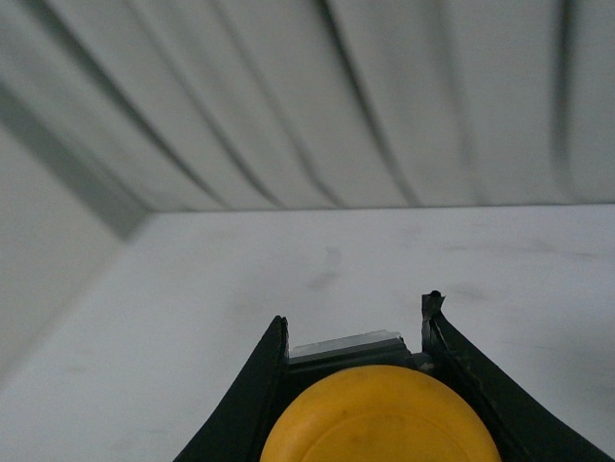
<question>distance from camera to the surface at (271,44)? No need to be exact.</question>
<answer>36 centimeters</answer>
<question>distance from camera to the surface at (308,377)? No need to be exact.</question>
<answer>8 centimeters</answer>
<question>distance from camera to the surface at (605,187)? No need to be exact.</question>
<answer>37 centimeters</answer>
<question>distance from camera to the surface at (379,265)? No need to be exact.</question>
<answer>47 centimeters</answer>
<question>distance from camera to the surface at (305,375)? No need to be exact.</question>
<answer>8 centimeters</answer>
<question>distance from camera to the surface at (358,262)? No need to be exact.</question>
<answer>49 centimeters</answer>
